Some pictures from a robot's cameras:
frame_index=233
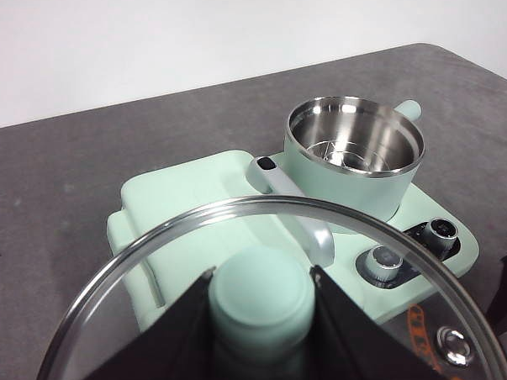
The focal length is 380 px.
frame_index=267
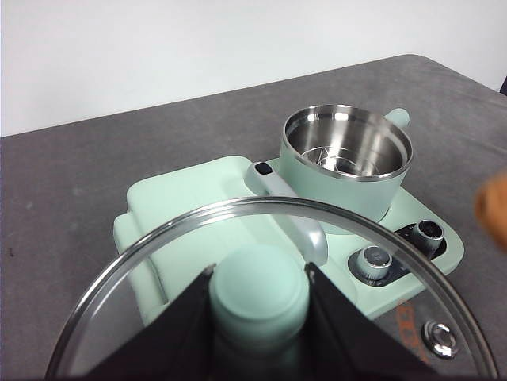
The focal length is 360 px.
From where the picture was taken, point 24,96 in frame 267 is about 607 millimeters away.
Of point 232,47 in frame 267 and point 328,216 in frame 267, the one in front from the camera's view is point 328,216 in frame 267.
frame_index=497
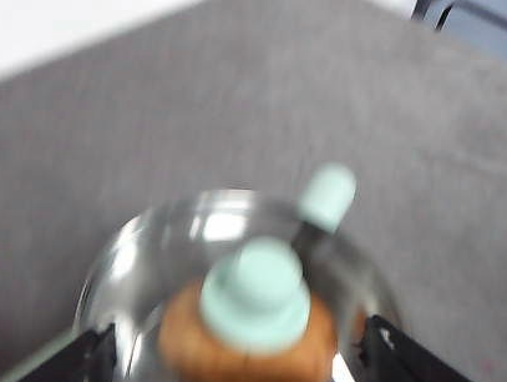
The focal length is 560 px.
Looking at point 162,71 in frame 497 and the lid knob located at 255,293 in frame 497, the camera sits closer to the lid knob located at 255,293 in frame 497.
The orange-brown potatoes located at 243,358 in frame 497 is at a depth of 252 millimeters.
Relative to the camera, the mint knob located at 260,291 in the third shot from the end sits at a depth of 103 millimeters.
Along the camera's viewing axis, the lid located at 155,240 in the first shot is 167 millimeters out.
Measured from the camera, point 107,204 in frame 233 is 526 millimeters away.
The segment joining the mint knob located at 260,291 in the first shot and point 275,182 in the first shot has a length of 291 millimeters.
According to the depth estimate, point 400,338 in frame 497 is 108 millimeters from the camera.
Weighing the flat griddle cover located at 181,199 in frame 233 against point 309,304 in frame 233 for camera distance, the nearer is point 309,304 in frame 233.
